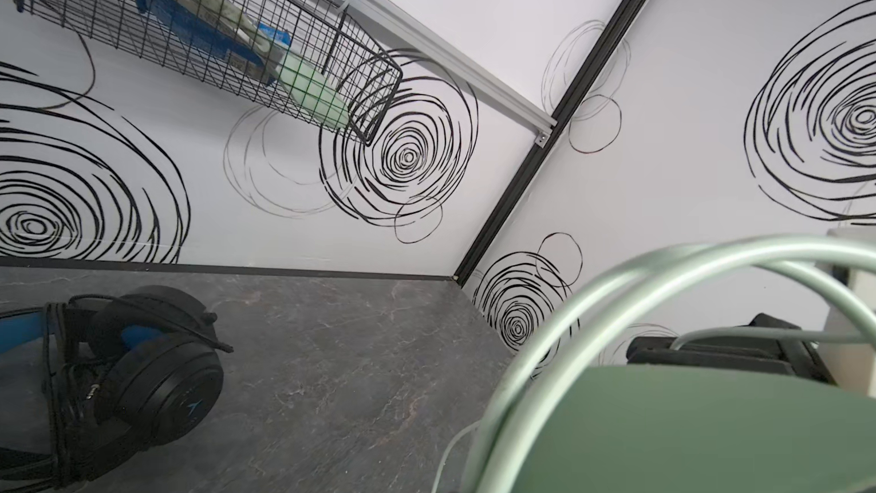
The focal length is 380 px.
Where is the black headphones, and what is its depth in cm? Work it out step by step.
Location: (130, 395)
Edge pixels: (54, 302), (93, 479)
Span in pixels = √((93 - 54)² + (479 - 302)²) = 181 px
Real span ≈ 16.9 cm
Distance = focal length × real span / span in pixels = 380 × 16.9 / 181 = 35.5 cm
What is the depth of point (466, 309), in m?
0.92
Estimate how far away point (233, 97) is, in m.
0.51
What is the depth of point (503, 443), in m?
0.08
